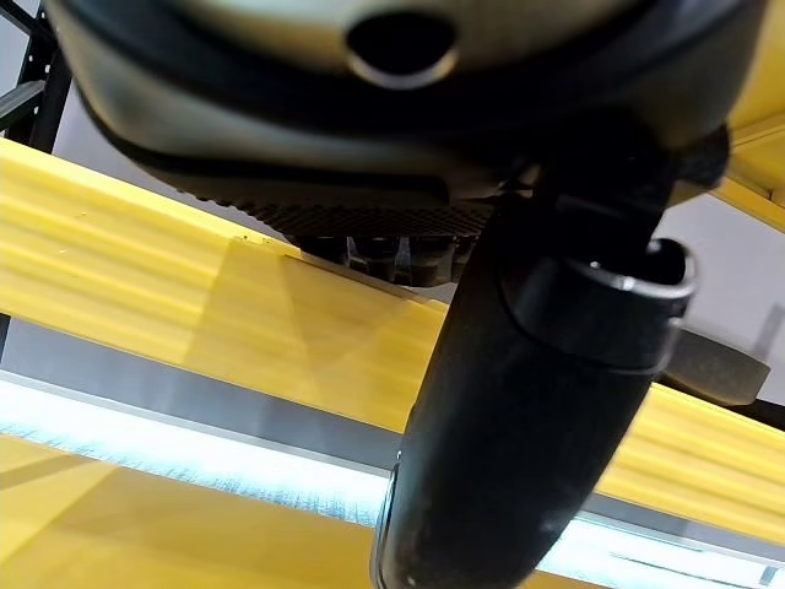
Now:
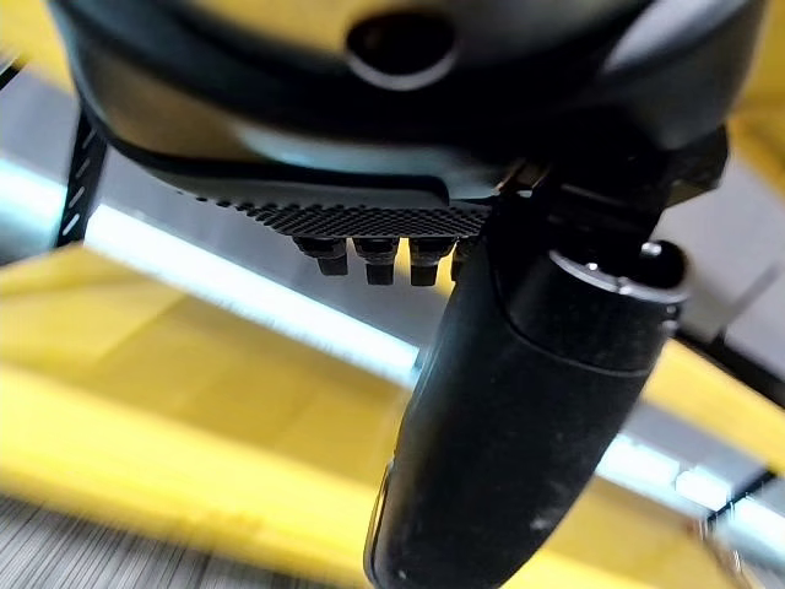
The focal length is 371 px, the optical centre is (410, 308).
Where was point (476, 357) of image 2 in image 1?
on the gripper
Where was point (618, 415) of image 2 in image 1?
on the gripper
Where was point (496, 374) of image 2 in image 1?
on the gripper
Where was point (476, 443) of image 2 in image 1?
on the gripper
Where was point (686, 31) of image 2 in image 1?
on the gripper
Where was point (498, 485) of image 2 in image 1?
on the gripper
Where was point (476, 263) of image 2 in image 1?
on the gripper
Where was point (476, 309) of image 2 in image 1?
on the gripper
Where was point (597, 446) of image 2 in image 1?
on the gripper
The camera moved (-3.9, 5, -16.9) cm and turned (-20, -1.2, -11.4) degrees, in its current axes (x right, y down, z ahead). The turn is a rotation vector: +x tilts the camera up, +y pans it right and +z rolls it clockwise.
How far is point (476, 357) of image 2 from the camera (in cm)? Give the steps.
Match in image 1: it moves with the camera, so can't triangulate
Depth by eye: about 7.0 cm
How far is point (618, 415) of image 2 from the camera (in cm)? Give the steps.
Match in image 1: it moves with the camera, so can't triangulate
Depth by eye: about 6.6 cm
